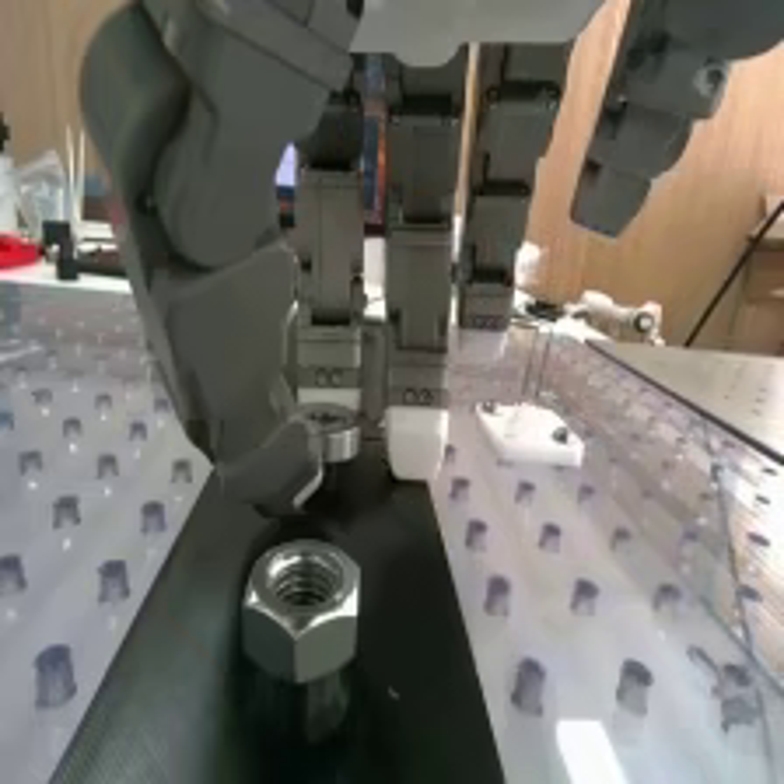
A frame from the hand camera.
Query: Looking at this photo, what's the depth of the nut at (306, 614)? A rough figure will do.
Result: 3 inches
